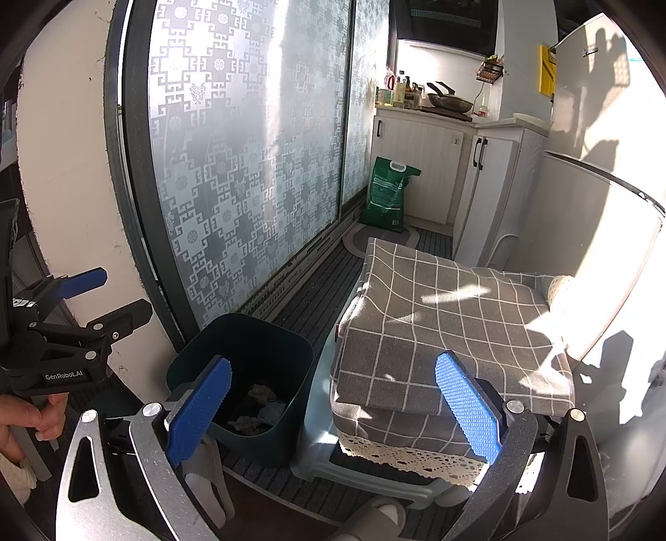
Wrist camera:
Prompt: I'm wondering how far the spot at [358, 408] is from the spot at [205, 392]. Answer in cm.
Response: Just about 17.5 centimeters.

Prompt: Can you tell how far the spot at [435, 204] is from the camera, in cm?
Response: 142.6 centimeters.

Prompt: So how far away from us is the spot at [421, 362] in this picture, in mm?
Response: 213 millimeters from the camera.

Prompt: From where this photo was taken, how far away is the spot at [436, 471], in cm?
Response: It's about 20.4 centimeters away.

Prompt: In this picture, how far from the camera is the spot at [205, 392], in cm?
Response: Its depth is about 8.3 centimeters.

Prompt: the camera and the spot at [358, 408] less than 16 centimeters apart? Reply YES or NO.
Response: NO.

